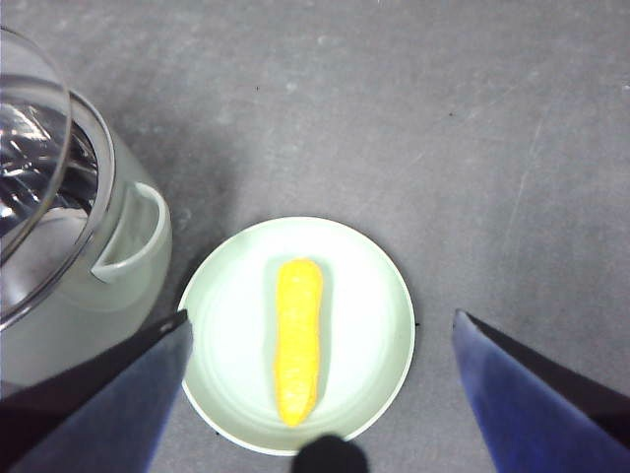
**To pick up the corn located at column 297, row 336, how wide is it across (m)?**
0.035 m

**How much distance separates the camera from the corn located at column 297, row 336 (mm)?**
350 mm

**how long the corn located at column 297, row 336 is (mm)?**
131 mm

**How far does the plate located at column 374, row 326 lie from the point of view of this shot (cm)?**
38.5 cm

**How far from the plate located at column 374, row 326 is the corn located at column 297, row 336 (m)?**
0.074 m

